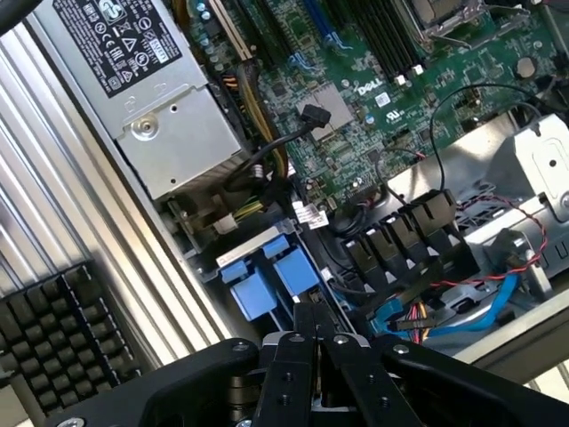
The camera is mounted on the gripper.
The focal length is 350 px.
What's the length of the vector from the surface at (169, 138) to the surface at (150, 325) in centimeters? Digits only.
26.4

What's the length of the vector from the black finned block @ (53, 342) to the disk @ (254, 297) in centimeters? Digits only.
26.1

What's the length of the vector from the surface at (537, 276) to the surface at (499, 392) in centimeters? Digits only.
19.1

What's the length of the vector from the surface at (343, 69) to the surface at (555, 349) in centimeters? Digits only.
29.4

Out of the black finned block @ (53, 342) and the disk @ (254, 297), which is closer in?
disk

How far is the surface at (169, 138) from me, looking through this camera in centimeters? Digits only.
20.9

